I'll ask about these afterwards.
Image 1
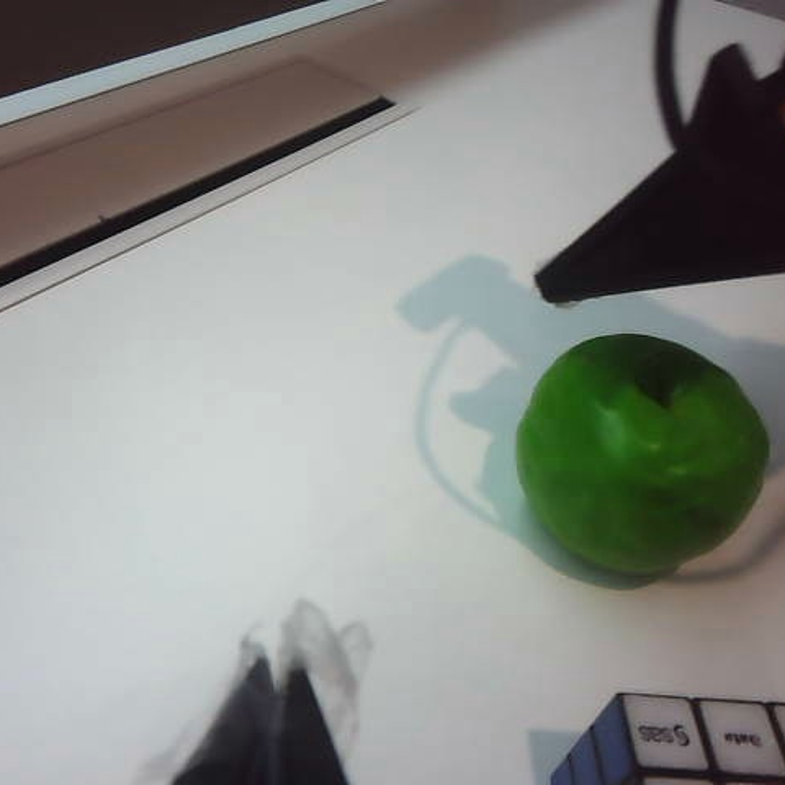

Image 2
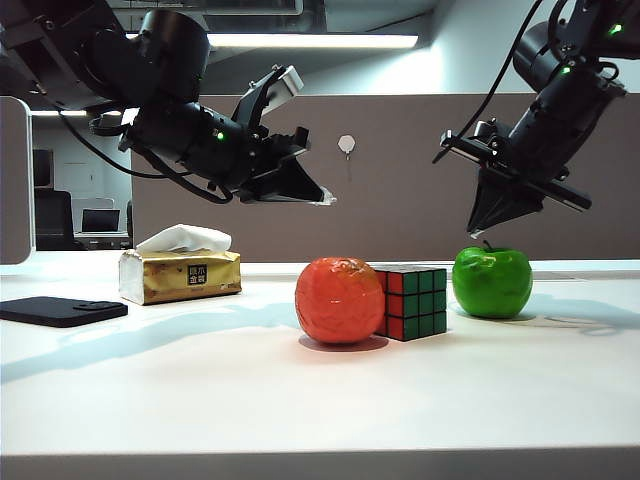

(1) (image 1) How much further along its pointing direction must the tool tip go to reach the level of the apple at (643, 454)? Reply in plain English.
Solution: Around 125 mm forward.
